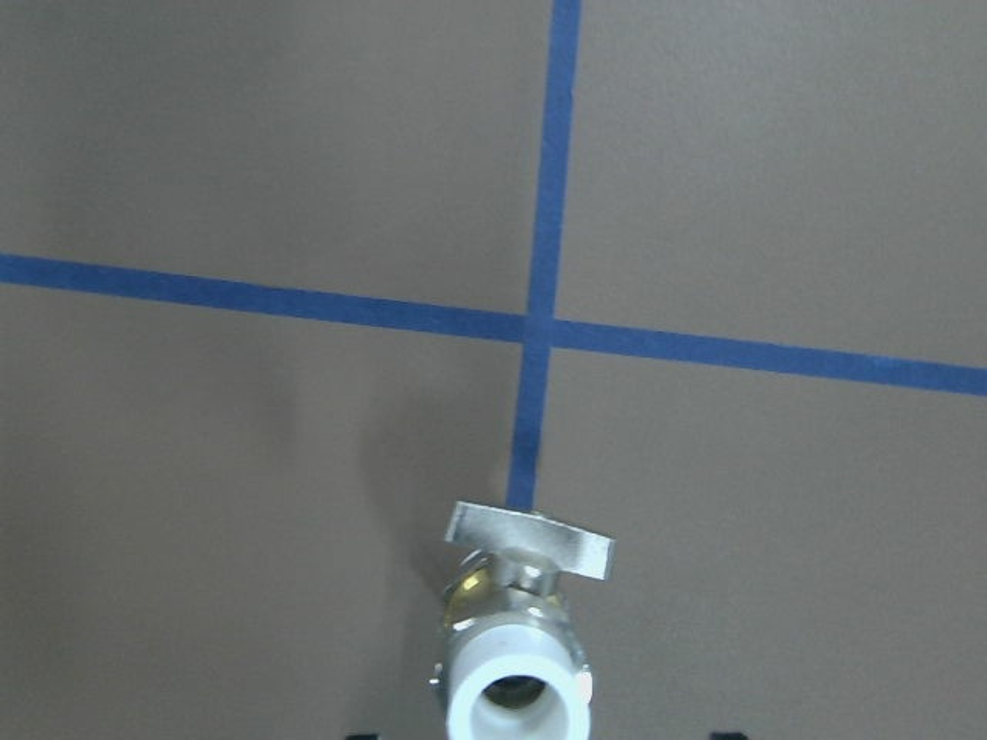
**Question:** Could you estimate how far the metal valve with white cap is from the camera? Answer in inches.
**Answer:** 6.5 inches.

